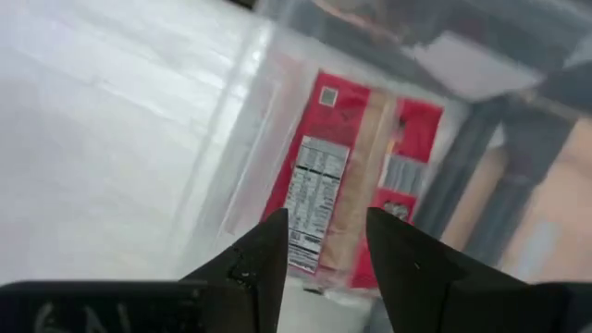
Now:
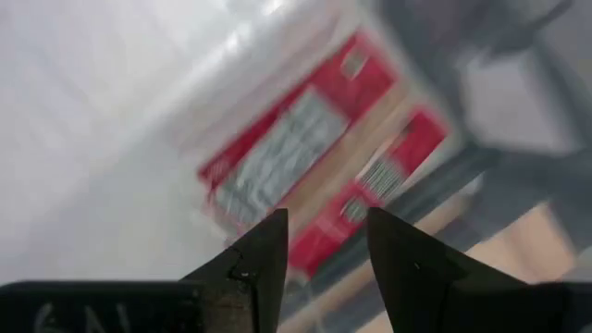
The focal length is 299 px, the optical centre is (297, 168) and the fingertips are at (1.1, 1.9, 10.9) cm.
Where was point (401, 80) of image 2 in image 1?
[376, 85]
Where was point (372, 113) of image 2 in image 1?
[364, 125]
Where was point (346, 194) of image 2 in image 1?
[378, 203]
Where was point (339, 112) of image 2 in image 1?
[336, 141]
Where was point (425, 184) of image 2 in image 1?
[452, 158]
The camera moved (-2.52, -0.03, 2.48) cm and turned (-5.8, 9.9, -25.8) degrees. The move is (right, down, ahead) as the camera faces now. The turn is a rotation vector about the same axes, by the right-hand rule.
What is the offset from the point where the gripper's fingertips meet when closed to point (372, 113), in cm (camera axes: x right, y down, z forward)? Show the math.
Match in image 1: (364, 125)
Lens distortion: small
Corrected for the turn = (364, 125) rotated by (5.8, -9.9, 25.8) degrees = (332, 118)
Shift in x = 332 - 372 = -40 px
Pixels from centre = 332 - 297 = 35 px
Depth = (focal length * move right - pixels from centre * move ahead) / shift = (299 * (-2.52) - 35 * 2.48) / (-40) = (-753.48 - 86.8) / (-40) = -840.28 / (-40) = 21.0 cm
Right of the camera = (x - centre x) * depth / focal length = (372 - 297) * 21.0 / 299 = 5.3 cm
Down from the camera = (y - centre y) * depth / focal length = (113 - 168) * 21.0 / 299 = -3.9 cm
Offset = (right, down, depth) - fingertips = (5.3, -3.9, 21.0) - (1.1, 1.9, 10.9) = (4.2, -5.8, 10.1) cm
If I closed now, would that point be between the fingertips? no
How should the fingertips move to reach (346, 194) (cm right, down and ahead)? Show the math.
Match in image 1: (378, 203)
Lens distortion: small
Corrected for the turn = (378, 203) rotated by (5.8, -9.9, 25.8) degrees = (310, 192)
Shift in x = 310 - 346 = -36 px
Pixels from centre = 310 - 297 = 13 px
Depth = (focal length * move right - pixels from centre * move ahead) / shift = (299 * (-2.52) - 13 * 2.48) / (-36) = (-753.48 - 32.24) / (-36) = -785.72 / (-36) = 21.8 cm
Right of the camera = (x - centre x) * depth / focal length = (346 - 297) * 21.8 / 299 = 3.6 cm
Down from the camera = (y - centre y) * depth / focal length = (194 - 168) * 21.8 / 299 = 1.9 cm
Offset = (right, down, depth) - fingertips = (3.6, 1.9, 21.8) - (1.1, 1.9, 10.9) = (2.5, 0.0, 10.9) cm
If I closed now, would that point be between the fingertips? no
